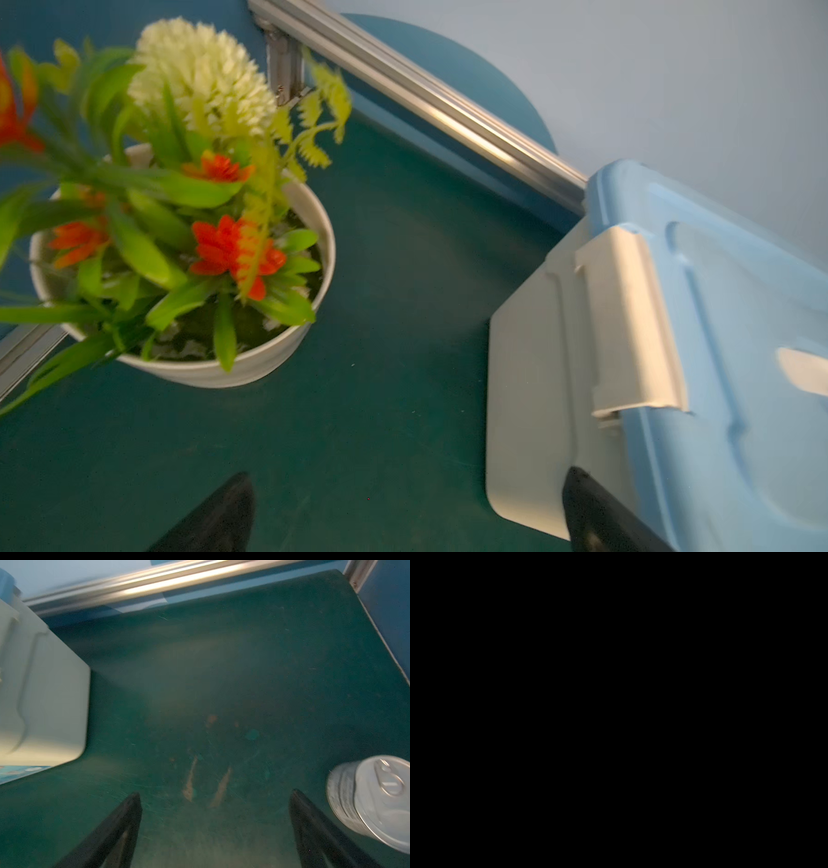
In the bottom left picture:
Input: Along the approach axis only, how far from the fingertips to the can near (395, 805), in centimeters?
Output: 3.8 centimeters
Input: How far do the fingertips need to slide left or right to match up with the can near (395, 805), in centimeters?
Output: Right by 17.1 centimeters
